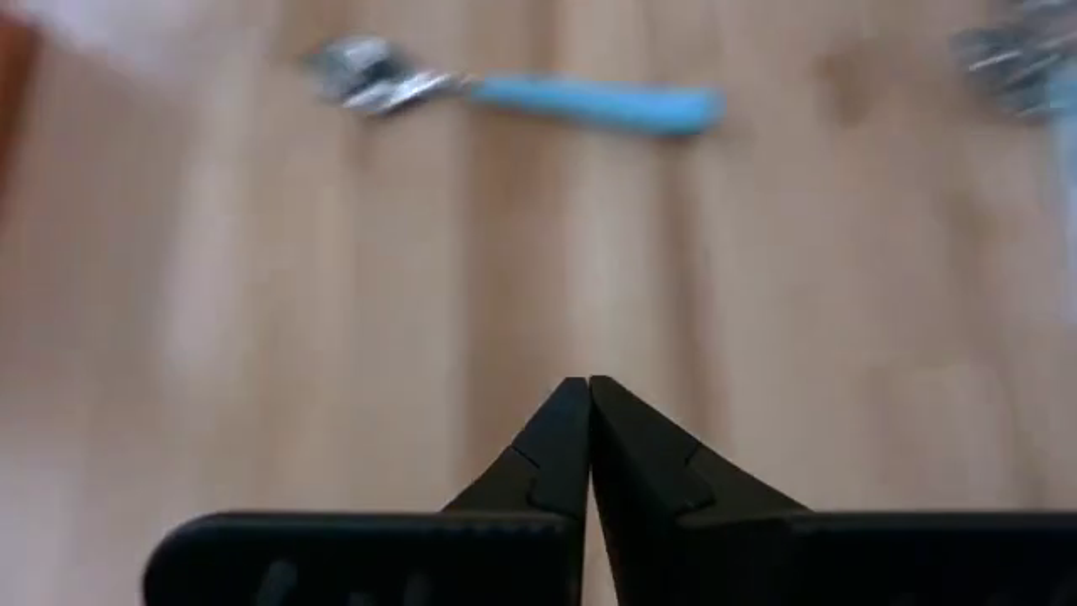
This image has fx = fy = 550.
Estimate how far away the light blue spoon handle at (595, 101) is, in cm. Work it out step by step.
Real span ≈ 1.5 cm
Edges: (594, 125), (597, 83)
Span in pixels = sqrt((597 - 594)^2 + (125 - 83)^2) = 42 px
Distance = focal length * real span / span in pixels = 550 * 1.5 / 42 = 19.6 cm
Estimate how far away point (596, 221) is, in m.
0.200
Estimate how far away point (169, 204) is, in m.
0.210
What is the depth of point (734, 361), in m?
0.185
